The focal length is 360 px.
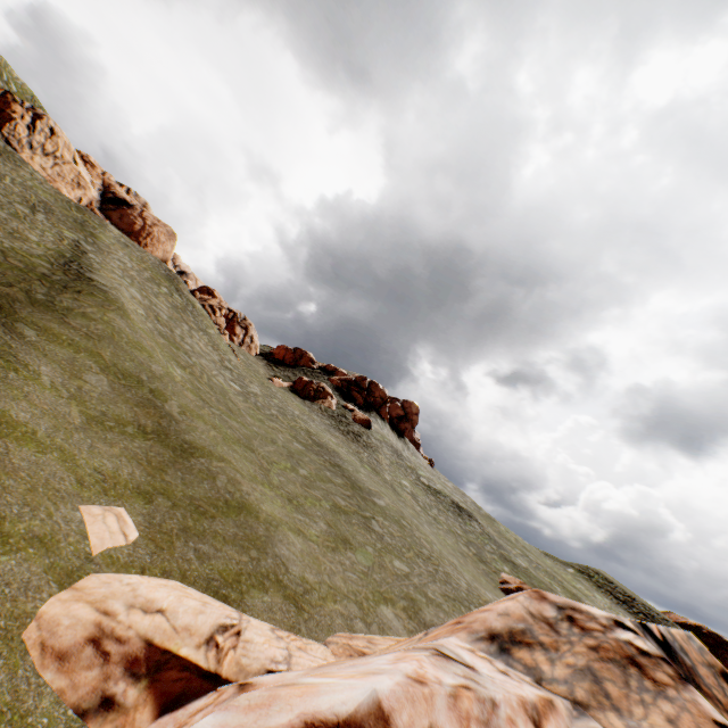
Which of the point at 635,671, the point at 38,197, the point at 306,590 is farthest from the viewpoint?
the point at 38,197

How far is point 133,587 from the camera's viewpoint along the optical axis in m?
7.66

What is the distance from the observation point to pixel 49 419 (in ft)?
33.8

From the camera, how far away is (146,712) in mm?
5957

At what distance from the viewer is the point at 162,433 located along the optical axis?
14203 millimetres

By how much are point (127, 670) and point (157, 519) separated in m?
4.68

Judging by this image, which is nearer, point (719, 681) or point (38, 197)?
point (719, 681)

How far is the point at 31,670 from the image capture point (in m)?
5.51

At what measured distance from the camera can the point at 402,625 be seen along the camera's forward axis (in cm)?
1348

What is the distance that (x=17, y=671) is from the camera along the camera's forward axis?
17.6ft

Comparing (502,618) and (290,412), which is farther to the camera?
(290,412)

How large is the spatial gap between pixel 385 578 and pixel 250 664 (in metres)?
9.95

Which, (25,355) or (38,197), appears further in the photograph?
(38,197)

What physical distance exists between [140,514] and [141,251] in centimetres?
4096

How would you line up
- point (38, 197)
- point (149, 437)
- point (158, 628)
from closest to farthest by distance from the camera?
point (158, 628) → point (149, 437) → point (38, 197)

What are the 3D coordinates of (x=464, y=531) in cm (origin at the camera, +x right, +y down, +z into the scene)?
(1022, 1703, 3694)

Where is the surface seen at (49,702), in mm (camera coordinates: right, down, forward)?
(-4648, 5001, 5379)

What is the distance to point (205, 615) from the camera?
786 centimetres

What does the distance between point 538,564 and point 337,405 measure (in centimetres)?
3129

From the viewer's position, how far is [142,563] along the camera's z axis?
8781mm

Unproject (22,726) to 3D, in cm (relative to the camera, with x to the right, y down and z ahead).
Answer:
(-465, 493, 495)

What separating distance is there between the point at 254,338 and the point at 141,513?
47807mm

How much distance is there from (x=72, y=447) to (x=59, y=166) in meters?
47.1
